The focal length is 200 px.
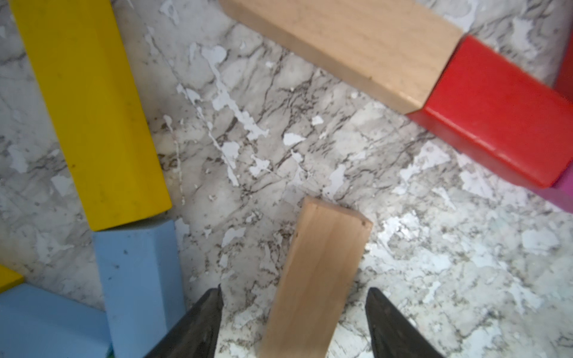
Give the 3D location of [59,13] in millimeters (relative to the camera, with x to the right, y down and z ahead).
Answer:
(-86, -60, 76)

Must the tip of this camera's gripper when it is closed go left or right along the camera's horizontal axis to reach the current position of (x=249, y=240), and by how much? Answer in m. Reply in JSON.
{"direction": "left", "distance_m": 0.021}

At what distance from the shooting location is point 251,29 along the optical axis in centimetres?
8.7

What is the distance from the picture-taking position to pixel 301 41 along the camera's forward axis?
76 millimetres

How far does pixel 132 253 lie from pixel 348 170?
10.3cm

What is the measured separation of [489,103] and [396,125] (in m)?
0.032

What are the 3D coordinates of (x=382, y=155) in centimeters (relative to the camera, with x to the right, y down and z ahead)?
(4.4, -1.2, 9.4)

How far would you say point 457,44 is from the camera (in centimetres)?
7.7

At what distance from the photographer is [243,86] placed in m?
0.091

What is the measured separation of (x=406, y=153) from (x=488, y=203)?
0.047 m

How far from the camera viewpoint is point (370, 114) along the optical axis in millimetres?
91

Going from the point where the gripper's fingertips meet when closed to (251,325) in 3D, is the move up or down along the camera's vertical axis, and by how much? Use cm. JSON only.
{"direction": "down", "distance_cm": 2.2}

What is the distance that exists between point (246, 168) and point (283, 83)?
40 mm

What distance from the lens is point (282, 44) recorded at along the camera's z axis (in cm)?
8.5

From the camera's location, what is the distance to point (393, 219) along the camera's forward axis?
99 mm

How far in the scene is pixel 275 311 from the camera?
0.299 ft

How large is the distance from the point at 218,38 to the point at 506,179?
143mm

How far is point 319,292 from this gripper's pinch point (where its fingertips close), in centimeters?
1.5

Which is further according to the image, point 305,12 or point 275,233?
point 275,233

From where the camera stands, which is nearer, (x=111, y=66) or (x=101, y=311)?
(x=111, y=66)

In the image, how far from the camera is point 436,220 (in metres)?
0.098

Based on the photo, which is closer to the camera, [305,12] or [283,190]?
[305,12]

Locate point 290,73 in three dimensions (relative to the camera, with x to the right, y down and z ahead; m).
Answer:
(0.001, -0.045, 0.089)

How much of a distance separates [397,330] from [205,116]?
11.0 centimetres

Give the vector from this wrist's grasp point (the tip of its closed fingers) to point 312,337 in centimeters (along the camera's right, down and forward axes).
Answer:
(1.1, 1.7, -0.2)
